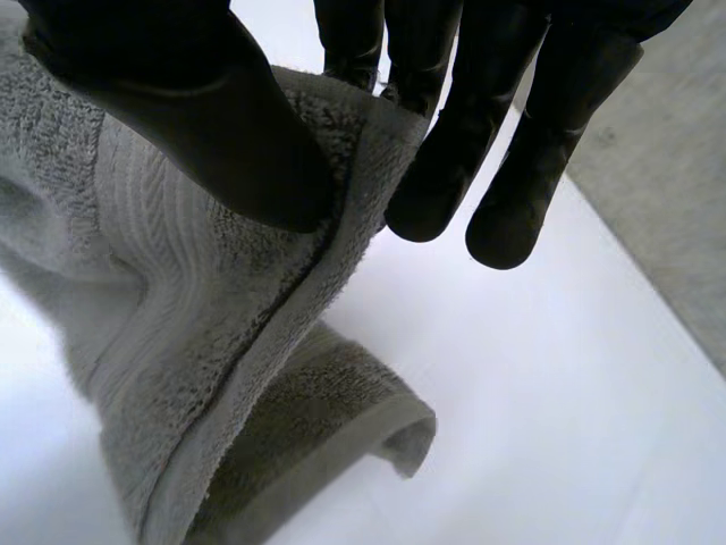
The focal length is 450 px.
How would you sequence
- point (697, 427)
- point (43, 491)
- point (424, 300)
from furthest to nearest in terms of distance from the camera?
point (697, 427) > point (424, 300) > point (43, 491)

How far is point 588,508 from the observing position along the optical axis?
1.202 feet

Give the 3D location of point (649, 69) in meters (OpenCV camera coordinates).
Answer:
(0.364, -0.249, 0.555)

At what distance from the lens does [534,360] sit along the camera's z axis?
1.371 ft

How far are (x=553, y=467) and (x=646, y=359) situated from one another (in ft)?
0.788

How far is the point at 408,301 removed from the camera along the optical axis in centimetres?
37.6

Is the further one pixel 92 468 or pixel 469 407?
pixel 469 407

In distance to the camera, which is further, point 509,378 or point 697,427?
point 697,427

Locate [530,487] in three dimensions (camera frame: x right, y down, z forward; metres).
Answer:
(0.134, 0.171, 0.346)

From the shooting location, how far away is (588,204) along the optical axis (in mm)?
644

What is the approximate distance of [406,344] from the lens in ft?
1.155

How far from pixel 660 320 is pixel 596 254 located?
0.408 feet

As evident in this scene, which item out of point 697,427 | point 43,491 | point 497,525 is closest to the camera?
point 43,491

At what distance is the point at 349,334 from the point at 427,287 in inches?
3.78

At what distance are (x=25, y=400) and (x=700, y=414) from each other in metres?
0.652

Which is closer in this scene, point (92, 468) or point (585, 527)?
point (92, 468)

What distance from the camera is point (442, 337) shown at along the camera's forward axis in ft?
1.227

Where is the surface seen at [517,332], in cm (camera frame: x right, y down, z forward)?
(15.1, 6.0, 42.6)

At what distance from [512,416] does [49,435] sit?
32.2 centimetres

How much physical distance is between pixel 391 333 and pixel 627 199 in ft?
1.514

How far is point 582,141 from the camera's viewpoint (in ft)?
2.076

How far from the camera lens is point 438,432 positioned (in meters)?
0.329

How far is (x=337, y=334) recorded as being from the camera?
324 millimetres
